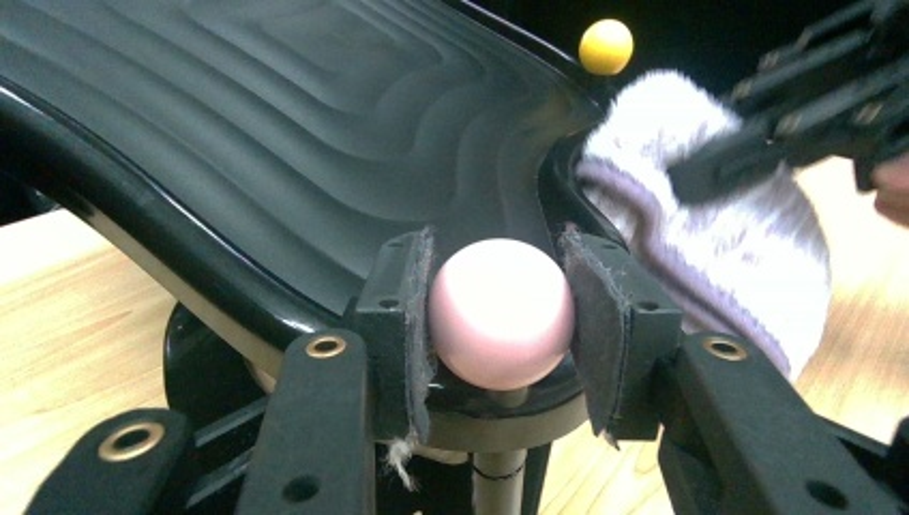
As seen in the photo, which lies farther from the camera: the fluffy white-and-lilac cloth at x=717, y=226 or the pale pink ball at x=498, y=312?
The fluffy white-and-lilac cloth is further.
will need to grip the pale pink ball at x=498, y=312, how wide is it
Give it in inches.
roughly 1.1 in
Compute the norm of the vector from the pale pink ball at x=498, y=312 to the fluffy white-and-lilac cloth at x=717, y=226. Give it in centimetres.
Close to 14.7 cm.
